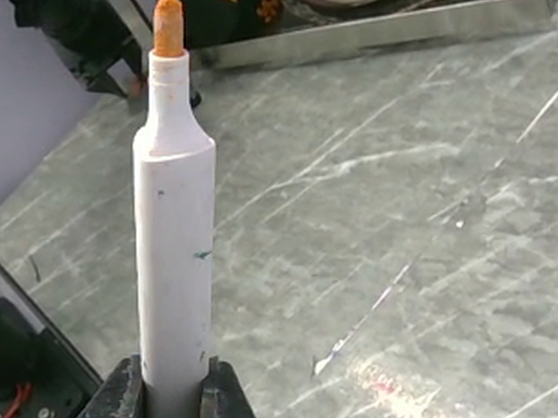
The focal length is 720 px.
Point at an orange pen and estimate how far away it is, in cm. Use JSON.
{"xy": [171, 238], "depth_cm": 11.5}
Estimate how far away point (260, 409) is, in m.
0.50
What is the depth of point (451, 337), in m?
0.45
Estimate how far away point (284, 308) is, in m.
0.54
